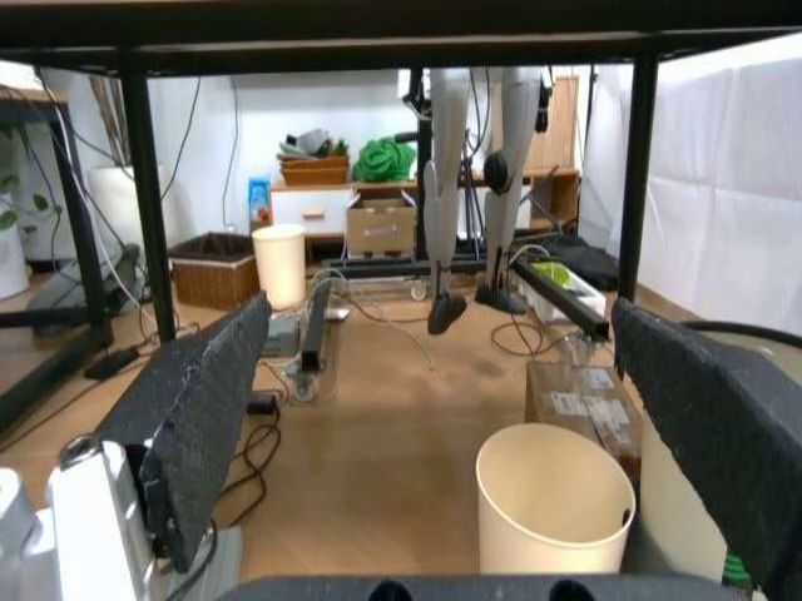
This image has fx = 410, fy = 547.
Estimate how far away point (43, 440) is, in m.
1.172
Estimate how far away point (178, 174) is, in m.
2.501
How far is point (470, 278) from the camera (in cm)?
217.1
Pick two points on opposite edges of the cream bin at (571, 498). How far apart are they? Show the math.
Physical size ≈ 23.0 cm
Edges: (478, 498), (634, 498)
Size in the image = 634 - 478 = 156 px
